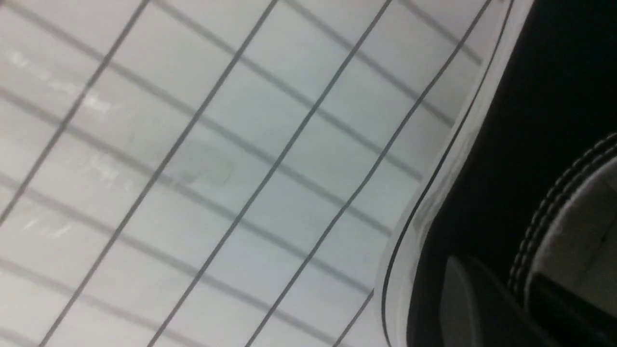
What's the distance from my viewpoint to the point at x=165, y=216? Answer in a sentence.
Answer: The point at x=165, y=216 sits 23.3 centimeters from the camera.
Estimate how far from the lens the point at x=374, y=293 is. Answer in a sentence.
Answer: The point at x=374, y=293 lies at roughly 27.0 centimeters from the camera.
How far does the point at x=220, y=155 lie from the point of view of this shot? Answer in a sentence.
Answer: Relative to the camera, the point at x=220, y=155 sits at a depth of 23.3 centimeters.
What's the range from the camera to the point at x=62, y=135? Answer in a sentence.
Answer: The scene depth at the point at x=62, y=135 is 21.4 centimeters.
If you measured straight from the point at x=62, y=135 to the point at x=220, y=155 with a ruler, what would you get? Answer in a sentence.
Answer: The distance separating the point at x=62, y=135 and the point at x=220, y=155 is roughly 7.6 centimeters.
